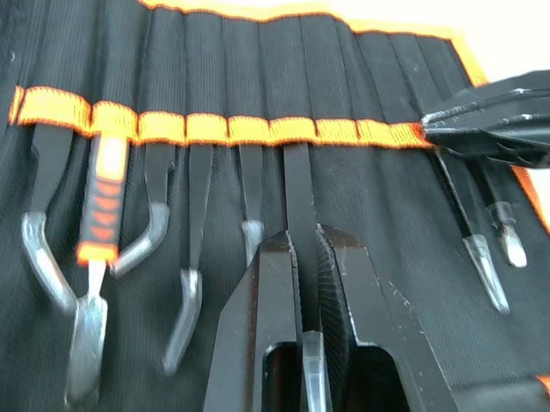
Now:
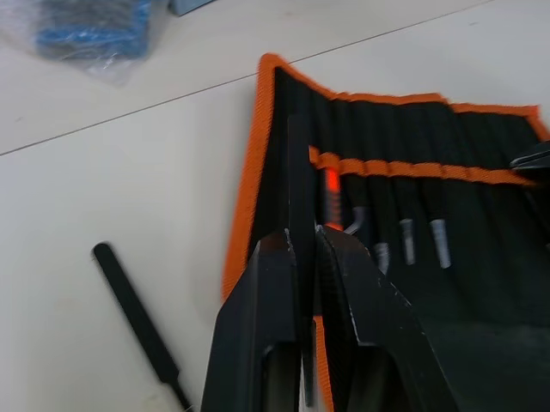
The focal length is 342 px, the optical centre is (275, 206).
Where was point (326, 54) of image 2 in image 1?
out of view
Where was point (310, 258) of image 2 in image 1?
on the gripper
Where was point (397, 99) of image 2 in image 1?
[262, 12]
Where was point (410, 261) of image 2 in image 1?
hidden
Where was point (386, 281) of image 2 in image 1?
on the gripper
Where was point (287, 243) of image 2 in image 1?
on the gripper
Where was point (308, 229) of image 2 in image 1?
on the gripper
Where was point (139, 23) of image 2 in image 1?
out of view
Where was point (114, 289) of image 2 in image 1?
out of view
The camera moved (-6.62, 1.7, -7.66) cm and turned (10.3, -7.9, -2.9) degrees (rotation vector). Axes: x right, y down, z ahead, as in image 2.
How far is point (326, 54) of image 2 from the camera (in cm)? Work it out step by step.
Match in image 1: out of view, so can't triangulate
Estimated depth: about 27.2 cm
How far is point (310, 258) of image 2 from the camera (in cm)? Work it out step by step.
Match in image 1: it moves with the camera, so can't triangulate
Estimated depth: about 9.0 cm
